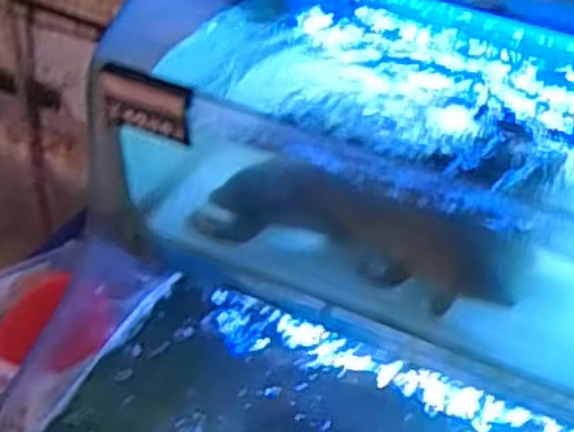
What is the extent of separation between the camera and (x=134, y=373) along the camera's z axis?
4.183 feet

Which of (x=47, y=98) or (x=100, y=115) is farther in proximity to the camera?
(x=47, y=98)

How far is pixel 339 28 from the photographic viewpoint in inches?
49.03

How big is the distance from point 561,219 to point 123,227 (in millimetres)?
615

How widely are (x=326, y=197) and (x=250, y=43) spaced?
0.832 ft

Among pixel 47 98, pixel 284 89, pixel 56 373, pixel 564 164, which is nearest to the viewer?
pixel 564 164

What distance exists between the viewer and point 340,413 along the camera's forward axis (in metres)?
1.226

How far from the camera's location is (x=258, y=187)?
3.908 ft

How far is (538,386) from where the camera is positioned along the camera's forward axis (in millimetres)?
1026

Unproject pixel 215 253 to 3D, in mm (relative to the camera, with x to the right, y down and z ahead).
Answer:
(-101, 52, 1250)

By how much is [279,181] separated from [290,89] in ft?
0.449

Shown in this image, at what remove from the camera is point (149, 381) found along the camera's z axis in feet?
4.158

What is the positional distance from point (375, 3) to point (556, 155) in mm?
424

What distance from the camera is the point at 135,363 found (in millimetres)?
1284

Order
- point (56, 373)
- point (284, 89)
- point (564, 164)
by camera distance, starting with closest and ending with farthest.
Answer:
point (564, 164)
point (284, 89)
point (56, 373)

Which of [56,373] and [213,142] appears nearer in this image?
[213,142]

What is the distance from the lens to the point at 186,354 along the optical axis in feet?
4.252

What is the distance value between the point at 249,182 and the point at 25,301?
54.9cm

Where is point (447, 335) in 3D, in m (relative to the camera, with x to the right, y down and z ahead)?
(0.207, 0.152, 1.087)

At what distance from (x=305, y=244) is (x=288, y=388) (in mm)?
215

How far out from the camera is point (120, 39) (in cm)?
108.2

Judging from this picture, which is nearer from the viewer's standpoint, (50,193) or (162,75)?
(162,75)

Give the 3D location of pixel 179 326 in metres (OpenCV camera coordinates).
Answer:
(-0.158, 0.164, 1.324)
